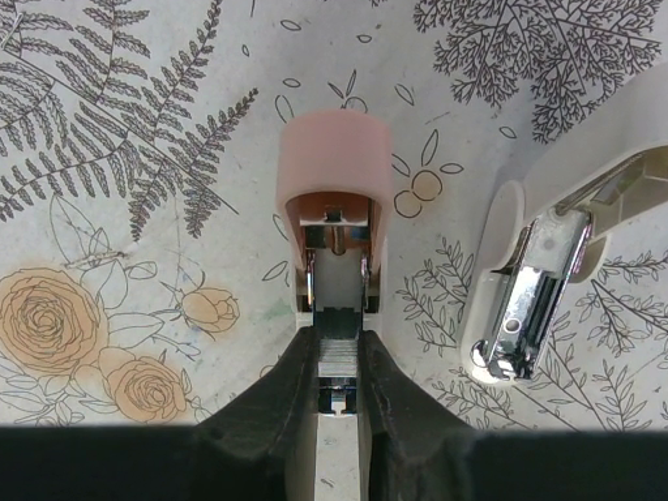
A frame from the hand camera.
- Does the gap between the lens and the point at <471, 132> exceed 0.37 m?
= no
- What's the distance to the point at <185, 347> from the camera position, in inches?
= 6.8
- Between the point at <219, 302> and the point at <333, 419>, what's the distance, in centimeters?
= 5.8
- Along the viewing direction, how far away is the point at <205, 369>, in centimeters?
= 17.5
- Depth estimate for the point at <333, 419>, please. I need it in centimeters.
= 17.8
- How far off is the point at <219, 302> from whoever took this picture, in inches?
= 6.7
